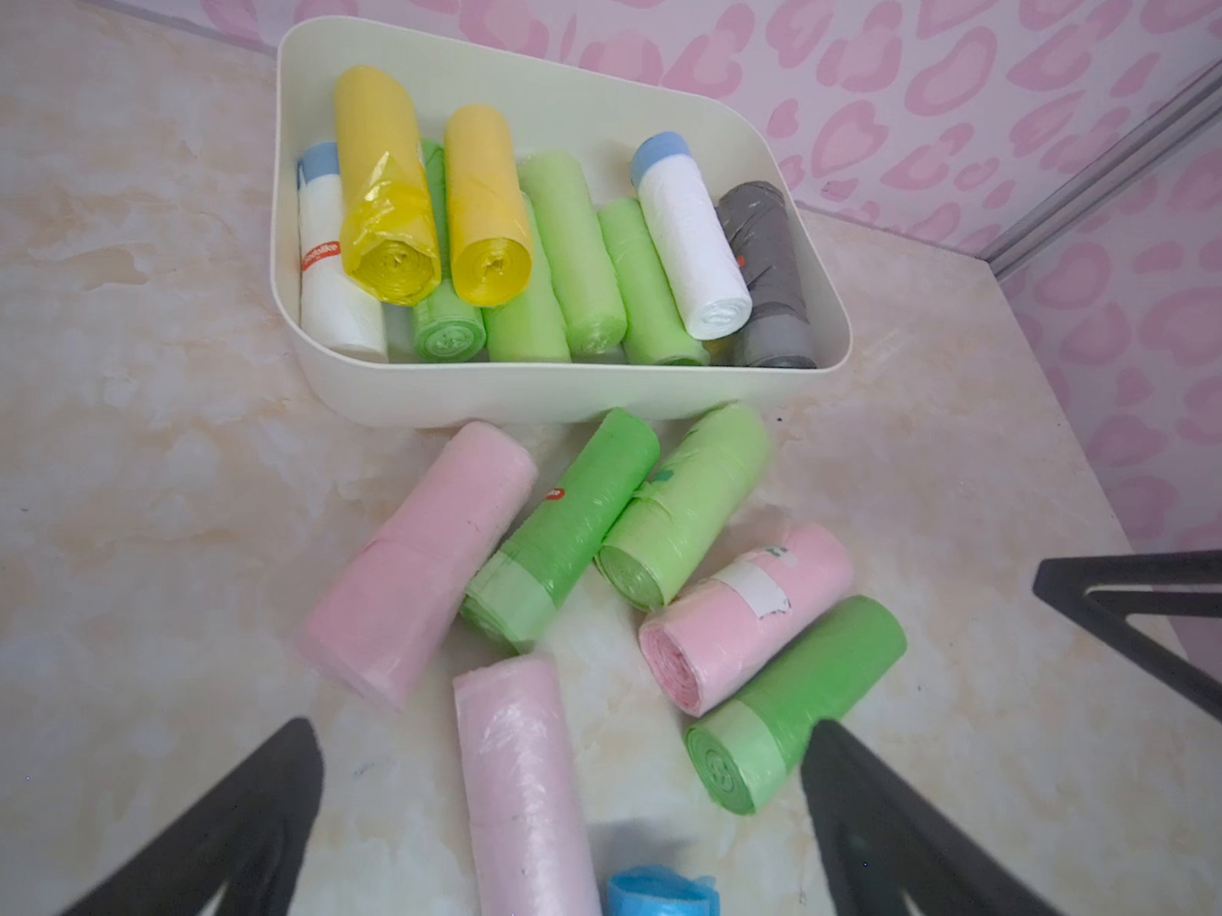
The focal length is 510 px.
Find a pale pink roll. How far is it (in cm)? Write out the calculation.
Pixel: (526, 793)
Opposite edges: (467, 801), (575, 783)
Span in the image = √((575 - 467)² + (801 - 783)²) = 109 px
Physical span ≈ 4.6 cm
Depth = focal length · physical span / span in the image = 510 · 4.6 / 109 = 21.5 cm
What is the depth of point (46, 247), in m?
0.289
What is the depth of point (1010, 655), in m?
0.381
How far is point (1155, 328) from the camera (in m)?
0.523
